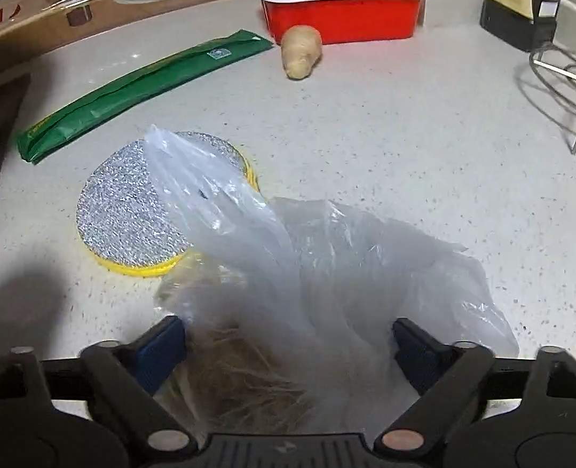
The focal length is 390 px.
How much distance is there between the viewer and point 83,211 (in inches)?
8.58

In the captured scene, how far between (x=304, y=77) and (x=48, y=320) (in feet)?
0.87

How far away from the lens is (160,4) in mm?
439

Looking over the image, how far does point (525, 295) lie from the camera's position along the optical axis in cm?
17.7

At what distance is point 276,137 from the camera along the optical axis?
26.5 centimetres

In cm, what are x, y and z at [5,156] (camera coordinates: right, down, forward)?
(-25.3, -6.8, 28.2)

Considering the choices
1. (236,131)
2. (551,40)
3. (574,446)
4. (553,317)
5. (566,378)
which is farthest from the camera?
(551,40)

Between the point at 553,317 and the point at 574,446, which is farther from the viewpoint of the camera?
the point at 553,317

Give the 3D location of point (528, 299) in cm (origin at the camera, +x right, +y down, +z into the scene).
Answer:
(12.4, 3.4, 17.5)

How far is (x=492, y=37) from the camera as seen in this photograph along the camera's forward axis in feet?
1.24

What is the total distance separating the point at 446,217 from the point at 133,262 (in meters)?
0.17

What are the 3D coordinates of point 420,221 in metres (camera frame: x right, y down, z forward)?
(0.074, -0.007, 0.212)

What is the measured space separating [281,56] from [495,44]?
0.25 m

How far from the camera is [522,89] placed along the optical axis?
0.999ft

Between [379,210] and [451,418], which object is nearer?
[451,418]

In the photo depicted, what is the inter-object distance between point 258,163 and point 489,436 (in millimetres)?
218

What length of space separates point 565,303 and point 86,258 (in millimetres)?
266

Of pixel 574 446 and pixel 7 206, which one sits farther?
pixel 7 206

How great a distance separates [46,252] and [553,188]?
33.4 centimetres

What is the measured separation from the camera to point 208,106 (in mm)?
297

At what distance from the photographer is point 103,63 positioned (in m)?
0.37

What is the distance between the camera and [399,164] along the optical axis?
0.797ft

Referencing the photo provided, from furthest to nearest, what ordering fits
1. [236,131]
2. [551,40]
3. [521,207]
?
[551,40] → [236,131] → [521,207]
